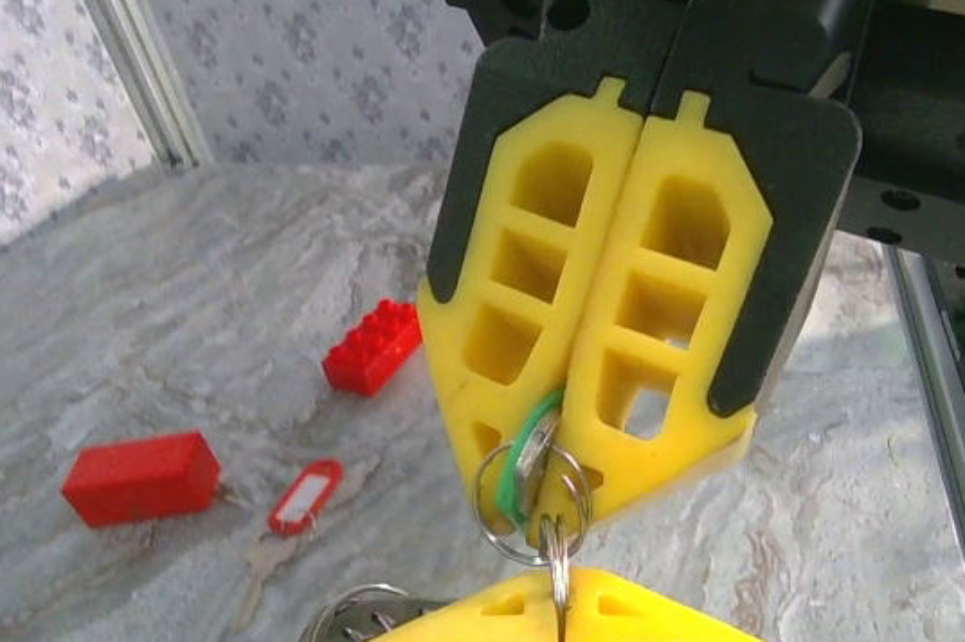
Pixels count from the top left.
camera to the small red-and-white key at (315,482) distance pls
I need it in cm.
35.5 cm
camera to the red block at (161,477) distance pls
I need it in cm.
33.3 cm
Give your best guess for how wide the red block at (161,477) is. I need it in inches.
1.5 in
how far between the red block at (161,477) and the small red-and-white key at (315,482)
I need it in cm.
7.1 cm
